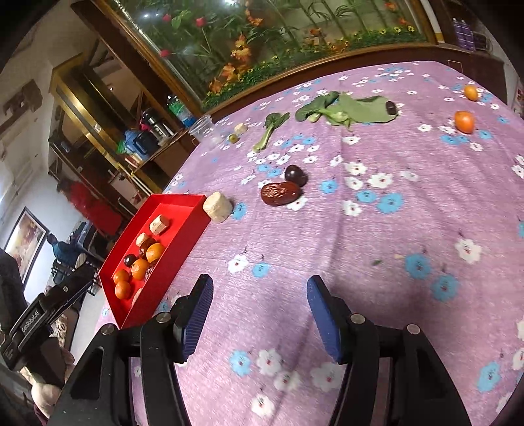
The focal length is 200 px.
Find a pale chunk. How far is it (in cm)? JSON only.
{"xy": [218, 206], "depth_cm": 26.6}
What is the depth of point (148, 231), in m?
0.390
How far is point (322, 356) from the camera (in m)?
0.115
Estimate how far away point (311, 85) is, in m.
0.476
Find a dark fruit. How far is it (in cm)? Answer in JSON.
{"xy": [390, 107], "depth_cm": 22.1}
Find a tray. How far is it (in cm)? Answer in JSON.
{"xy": [183, 229], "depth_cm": 26.6}
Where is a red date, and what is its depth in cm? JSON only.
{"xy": [280, 193], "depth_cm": 22.0}
